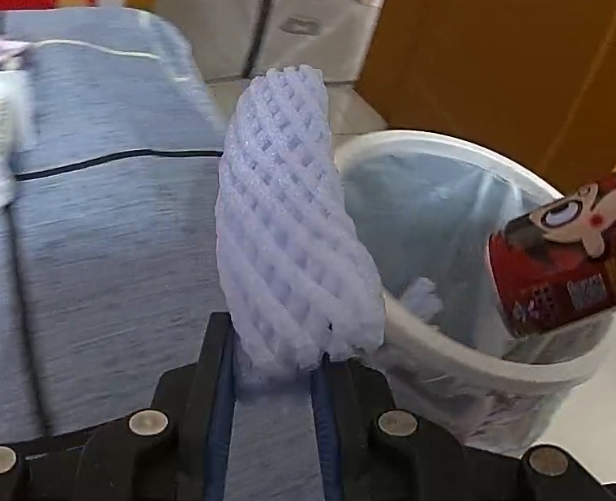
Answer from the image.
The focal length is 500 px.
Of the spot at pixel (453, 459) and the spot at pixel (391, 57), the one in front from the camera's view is the spot at pixel (453, 459).
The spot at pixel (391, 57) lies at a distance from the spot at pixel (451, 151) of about 1151 mm.
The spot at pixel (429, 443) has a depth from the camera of 77 mm.
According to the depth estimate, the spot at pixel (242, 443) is 182 mm from the camera.
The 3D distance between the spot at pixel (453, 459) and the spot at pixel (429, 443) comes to 5 mm.
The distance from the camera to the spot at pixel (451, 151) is 411 mm.
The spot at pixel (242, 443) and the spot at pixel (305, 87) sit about 132 mm from each other.
